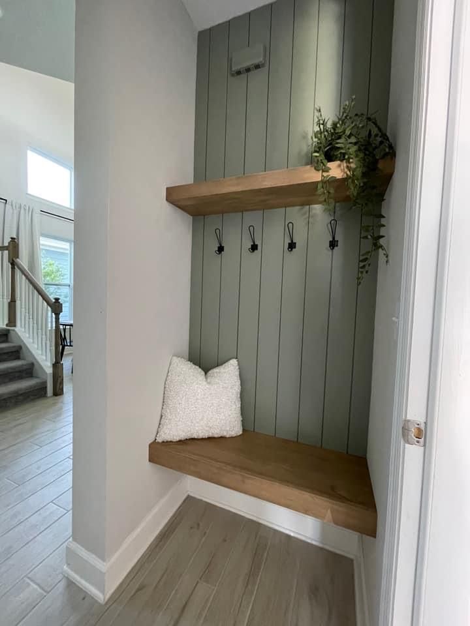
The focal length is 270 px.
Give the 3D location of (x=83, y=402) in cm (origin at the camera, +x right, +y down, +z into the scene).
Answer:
(-59, 35, 105)

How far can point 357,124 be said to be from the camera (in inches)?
40.1

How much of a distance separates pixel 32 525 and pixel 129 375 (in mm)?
1053

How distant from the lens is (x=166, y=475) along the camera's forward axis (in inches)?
54.8

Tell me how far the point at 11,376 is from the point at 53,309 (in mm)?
880

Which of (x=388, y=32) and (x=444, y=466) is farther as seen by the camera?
(x=388, y=32)

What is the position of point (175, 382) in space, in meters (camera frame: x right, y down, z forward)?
(-0.29, 0.35, 1.33)

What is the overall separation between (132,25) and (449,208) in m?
1.34

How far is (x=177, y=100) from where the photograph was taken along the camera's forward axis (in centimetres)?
134

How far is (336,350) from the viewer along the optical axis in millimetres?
1258

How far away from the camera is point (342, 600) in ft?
3.51

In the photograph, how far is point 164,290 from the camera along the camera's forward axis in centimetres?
133

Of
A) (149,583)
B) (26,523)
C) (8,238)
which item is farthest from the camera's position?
(8,238)

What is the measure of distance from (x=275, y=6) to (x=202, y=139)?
673mm

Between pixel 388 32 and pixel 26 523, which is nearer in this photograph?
pixel 388 32

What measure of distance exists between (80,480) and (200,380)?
624 millimetres

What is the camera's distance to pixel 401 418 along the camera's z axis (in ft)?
2.03

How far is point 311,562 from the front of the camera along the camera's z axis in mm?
1213

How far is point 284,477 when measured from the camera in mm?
1069

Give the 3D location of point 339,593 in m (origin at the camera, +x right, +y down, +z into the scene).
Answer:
(0.43, 1.14, 1.09)

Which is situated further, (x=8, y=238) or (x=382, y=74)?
(x=8, y=238)

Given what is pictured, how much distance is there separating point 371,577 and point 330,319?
93 centimetres

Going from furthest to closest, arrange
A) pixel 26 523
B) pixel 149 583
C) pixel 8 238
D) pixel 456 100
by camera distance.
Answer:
pixel 8 238 → pixel 26 523 → pixel 149 583 → pixel 456 100
